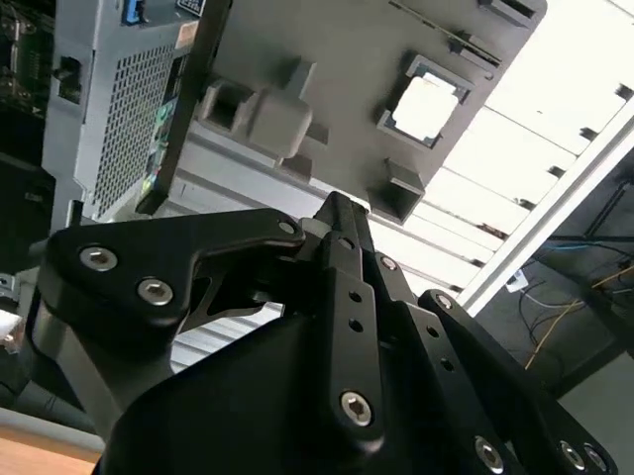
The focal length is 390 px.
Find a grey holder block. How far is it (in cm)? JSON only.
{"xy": [394, 200], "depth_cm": 37.3}
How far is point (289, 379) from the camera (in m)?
0.072
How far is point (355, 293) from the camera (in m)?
0.093
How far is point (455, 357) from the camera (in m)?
0.088
